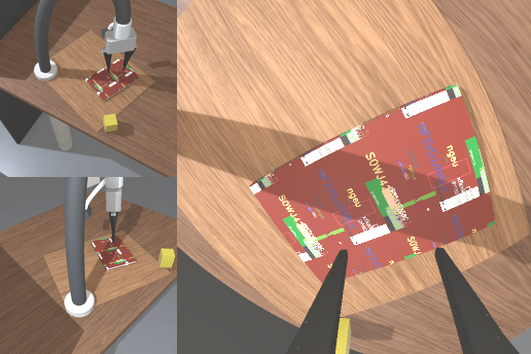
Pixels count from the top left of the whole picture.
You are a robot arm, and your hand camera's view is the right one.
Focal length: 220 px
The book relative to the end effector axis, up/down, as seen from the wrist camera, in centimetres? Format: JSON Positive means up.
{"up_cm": 2.0}
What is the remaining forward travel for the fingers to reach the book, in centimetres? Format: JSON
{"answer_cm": 4.9}
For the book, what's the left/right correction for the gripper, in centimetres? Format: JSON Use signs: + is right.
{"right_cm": -0.4}
